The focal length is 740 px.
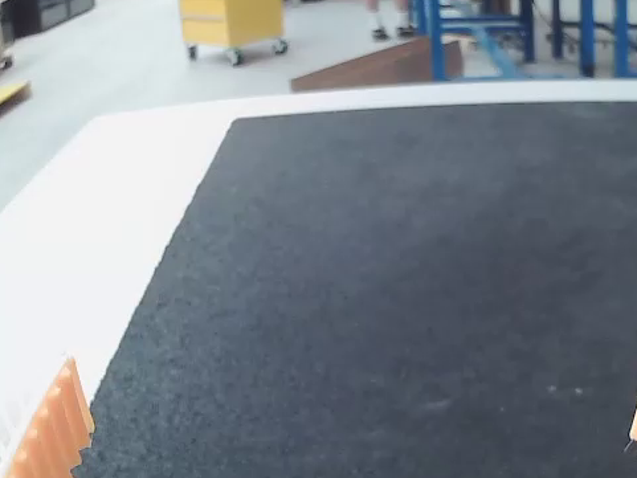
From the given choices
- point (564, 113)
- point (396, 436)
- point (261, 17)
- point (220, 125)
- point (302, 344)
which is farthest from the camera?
point (261, 17)

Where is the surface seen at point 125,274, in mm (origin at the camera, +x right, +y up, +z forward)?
(-168, -30, 612)

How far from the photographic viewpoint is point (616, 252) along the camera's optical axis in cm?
55.0

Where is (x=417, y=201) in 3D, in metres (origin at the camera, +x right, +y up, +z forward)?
(0.092, 0.034, 0.675)

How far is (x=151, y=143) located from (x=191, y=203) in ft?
0.81

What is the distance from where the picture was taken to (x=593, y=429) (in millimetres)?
374

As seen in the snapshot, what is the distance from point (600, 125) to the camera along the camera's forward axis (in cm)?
83.9

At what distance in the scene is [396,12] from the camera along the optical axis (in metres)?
6.67

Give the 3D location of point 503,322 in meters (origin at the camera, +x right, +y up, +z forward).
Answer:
(0.125, -0.056, 0.482)

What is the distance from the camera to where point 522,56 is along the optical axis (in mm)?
4823

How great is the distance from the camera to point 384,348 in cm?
47.0

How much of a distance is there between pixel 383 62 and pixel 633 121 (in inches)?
101.08

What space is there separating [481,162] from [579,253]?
22.3 cm

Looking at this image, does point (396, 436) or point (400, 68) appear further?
point (400, 68)

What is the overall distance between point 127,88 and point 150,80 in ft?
0.73

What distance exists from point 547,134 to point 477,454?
1.777ft

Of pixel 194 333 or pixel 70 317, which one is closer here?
pixel 194 333

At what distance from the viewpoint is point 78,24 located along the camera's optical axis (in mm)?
8846

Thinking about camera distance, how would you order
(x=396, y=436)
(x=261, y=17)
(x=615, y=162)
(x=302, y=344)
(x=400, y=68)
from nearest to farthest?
(x=396, y=436), (x=302, y=344), (x=615, y=162), (x=400, y=68), (x=261, y=17)

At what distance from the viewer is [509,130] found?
0.84 meters

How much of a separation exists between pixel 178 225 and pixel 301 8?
730.6 cm

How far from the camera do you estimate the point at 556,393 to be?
0.41 m

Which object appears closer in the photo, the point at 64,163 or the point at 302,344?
the point at 302,344
